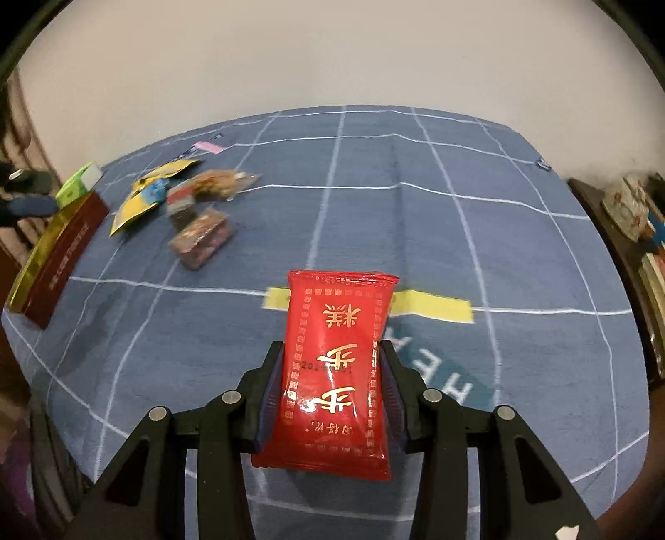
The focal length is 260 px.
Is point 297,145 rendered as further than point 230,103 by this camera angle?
No

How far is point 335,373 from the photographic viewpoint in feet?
0.344

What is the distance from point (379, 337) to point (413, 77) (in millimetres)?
471

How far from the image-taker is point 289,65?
346 millimetres

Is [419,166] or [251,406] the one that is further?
[419,166]

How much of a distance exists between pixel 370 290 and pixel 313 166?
195 millimetres

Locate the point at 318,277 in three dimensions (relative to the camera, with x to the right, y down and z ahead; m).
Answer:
(-0.007, -0.003, 0.138)

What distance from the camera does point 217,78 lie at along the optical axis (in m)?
0.362

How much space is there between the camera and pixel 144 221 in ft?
0.828

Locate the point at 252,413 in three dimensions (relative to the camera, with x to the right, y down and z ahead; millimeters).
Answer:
(-25, 41, 70)

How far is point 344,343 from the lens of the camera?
11.3 cm

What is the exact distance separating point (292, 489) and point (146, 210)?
11.85 inches

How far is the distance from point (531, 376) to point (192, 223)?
0.280 metres

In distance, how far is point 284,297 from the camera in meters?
0.168

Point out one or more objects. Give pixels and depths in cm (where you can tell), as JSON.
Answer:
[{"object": "red snack packet", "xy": [339, 374], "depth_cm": 10.4}, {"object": "green carton", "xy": [79, 185]}, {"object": "counter", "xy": [416, 216], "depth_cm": 20.3}]

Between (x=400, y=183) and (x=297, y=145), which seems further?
(x=297, y=145)

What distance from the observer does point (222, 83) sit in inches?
14.73

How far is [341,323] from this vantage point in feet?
0.391
